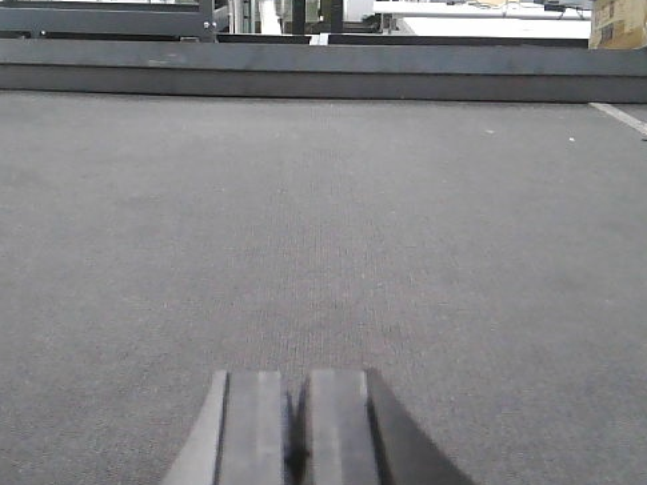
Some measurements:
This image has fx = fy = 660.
Prompt: Is pixel column 148, row 293 at a shallower depth than pixel column 268, row 47? (yes/no)
Response: Yes.

Prompt: How much distance separates the camera from pixel column 563, row 232? No need to be exact. Tell me briefly.
Response: Roughly 55 cm from the viewpoint.

Prompt: I want to know how far pixel column 564, row 251 is from the camera. No need to be exact. Tell me briefly.
Response: Looks like 52 cm.

Prompt: Let me know the depth of pixel column 12, row 173. No need to be exact. Tell me briefly.
Response: Looks like 64 cm.

Prompt: Estimate the camera's range to pixel column 360, row 268. No need to be exact. Tell me briefly.
Response: Around 48 cm.

Prompt: Between pixel column 360, row 268 and pixel column 268, row 47, what's the distance? No need to be exact. Tell me briefly.
Response: Best guess: 58 cm.

Prompt: dist pixel column 564, row 251 to pixel column 12, row 173? No need to be exact. Tell me briefly.
Response: Around 51 cm, point to point.

Prompt: Work out how far pixel column 382, row 417 is from pixel column 563, row 232. No need to be exact. Answer in a sentence.
Response: They're about 49 cm apart.

